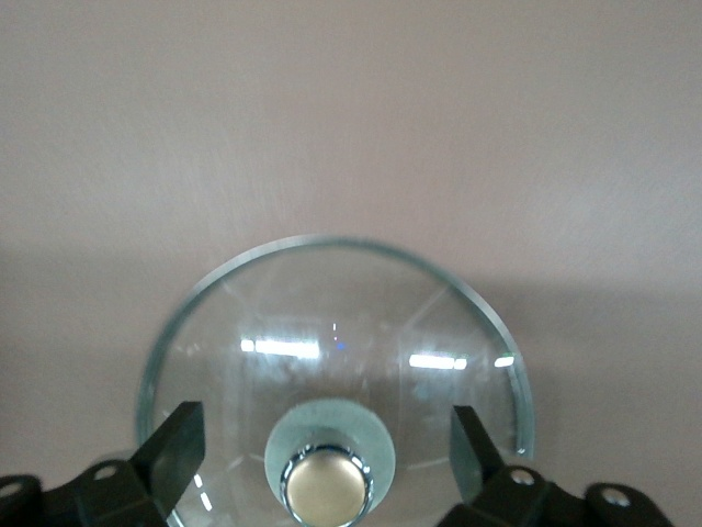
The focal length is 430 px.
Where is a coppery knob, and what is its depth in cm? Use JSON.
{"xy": [325, 483], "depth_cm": 19.5}
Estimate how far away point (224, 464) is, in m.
0.264
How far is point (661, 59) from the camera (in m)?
0.248
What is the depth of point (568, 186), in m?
0.253
